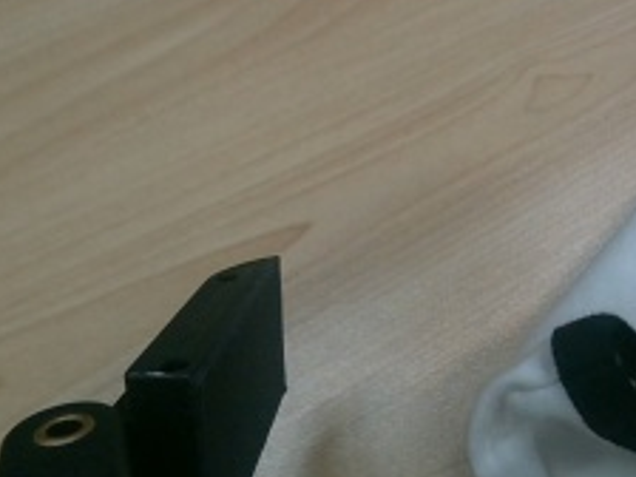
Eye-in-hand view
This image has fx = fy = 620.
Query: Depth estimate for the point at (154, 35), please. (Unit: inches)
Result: Maybe 7.5 in.
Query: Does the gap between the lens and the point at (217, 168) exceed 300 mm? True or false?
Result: False.
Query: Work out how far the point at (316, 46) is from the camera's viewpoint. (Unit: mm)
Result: 178 mm, roughly.
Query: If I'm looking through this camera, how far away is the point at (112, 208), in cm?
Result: Its depth is about 15.8 cm.
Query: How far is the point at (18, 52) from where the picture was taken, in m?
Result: 0.196 m from the camera.
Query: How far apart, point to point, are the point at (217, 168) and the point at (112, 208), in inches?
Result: The distance is about 1.1 in.
